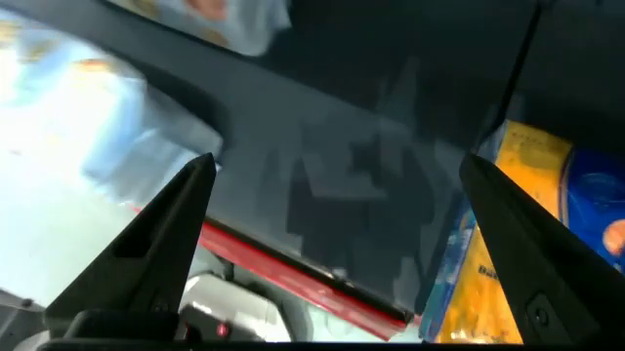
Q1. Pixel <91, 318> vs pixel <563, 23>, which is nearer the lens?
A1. Pixel <91, 318>.

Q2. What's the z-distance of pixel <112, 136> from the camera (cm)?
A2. About 16.3 centimeters.

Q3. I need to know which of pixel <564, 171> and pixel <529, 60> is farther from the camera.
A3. Pixel <529, 60>.

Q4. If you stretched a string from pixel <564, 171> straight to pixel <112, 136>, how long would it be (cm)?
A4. About 25.7 centimeters.

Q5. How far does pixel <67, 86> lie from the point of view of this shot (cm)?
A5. About 17.3 centimeters.

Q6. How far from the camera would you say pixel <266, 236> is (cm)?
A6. About 25.0 centimeters.

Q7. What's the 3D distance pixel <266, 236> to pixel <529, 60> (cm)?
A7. About 26.2 centimeters.

